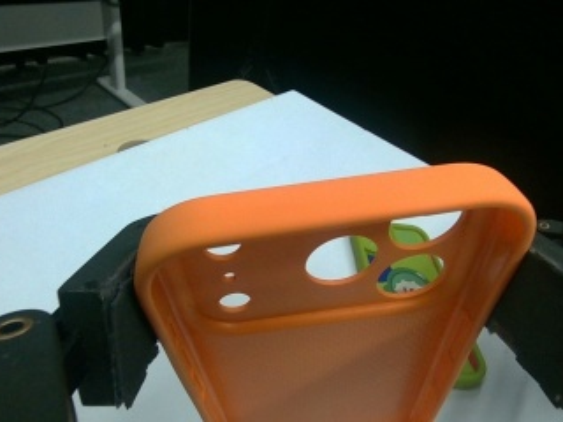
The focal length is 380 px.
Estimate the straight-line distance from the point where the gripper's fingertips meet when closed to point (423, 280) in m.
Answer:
0.234

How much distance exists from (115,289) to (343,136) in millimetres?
447

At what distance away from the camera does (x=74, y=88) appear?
1715 millimetres

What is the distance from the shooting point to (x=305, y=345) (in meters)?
0.092

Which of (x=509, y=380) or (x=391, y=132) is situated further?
(x=391, y=132)

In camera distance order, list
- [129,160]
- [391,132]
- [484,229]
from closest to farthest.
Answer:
[484,229], [129,160], [391,132]

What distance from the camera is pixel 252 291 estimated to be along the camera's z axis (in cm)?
8.0

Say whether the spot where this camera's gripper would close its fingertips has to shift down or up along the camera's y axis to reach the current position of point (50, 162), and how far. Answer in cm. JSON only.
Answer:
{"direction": "up", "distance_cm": 5.6}

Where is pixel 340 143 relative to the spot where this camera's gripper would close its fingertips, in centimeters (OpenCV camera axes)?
(6.1, -9.1, 35.7)

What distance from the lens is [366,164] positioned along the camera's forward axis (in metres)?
0.449

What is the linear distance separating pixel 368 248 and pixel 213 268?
26.7 centimetres

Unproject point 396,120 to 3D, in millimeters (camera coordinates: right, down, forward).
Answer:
(337, -265, 1108)

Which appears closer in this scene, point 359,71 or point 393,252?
point 393,252

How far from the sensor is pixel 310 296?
83mm

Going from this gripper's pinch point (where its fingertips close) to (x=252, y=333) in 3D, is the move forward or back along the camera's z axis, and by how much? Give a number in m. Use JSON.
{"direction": "back", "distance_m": 0.026}

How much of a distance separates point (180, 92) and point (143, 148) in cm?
161.0

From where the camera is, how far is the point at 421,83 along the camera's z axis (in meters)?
1.008

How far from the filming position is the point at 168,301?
76mm

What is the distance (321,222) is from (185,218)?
0.074ft

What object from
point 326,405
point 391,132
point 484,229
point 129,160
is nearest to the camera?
point 484,229

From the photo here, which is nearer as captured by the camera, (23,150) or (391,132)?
(23,150)

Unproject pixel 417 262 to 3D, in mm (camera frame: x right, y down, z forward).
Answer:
(118, 45, 328)

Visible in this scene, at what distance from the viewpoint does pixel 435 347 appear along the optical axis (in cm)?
9.7

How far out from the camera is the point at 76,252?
0.286 meters

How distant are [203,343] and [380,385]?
57mm

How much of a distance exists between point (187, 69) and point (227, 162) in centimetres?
187.2

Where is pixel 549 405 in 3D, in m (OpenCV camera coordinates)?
(0.191, 0.138, 0.265)
